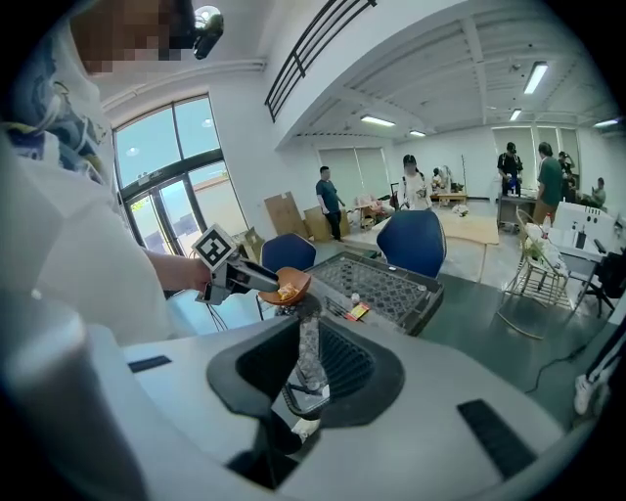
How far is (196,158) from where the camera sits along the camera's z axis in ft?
8.677

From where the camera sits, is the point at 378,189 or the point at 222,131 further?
the point at 378,189

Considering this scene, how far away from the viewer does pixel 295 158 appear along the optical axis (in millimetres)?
3539

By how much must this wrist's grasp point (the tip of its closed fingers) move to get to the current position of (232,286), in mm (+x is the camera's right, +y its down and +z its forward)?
(-166, 33, 188)

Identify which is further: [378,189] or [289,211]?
[378,189]

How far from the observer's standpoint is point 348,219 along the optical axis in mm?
4419

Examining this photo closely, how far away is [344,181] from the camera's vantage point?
4432 millimetres

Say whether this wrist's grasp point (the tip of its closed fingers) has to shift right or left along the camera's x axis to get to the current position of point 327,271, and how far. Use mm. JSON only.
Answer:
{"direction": "right", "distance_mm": 96}

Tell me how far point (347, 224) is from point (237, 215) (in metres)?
2.922

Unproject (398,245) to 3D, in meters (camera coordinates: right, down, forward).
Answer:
(0.562, -0.011, 0.873)

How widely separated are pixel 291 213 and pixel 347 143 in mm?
3155

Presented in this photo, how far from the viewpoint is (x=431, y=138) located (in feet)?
12.284

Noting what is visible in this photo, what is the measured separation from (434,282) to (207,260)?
703mm

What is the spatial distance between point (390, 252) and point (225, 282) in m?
0.983

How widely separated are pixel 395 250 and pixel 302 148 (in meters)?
3.877

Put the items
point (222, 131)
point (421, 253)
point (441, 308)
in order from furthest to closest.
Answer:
point (222, 131) > point (441, 308) > point (421, 253)

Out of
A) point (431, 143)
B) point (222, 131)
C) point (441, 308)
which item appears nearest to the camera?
point (441, 308)

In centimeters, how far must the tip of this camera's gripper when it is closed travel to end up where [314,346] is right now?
39.5

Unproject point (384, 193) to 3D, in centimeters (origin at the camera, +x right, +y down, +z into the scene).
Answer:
(298.4, -217.7, 545.1)

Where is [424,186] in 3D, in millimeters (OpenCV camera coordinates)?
(1520, -816, 1631)

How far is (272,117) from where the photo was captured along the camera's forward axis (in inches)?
117.25

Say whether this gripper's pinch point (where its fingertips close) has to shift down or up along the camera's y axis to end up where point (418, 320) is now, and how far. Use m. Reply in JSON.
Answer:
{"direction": "down", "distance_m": 0.165}

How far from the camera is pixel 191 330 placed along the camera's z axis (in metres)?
1.652

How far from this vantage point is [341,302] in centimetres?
56.0

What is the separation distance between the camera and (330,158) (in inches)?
159.46

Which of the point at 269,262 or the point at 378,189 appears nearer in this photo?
the point at 269,262

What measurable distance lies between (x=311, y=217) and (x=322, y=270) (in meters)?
3.117
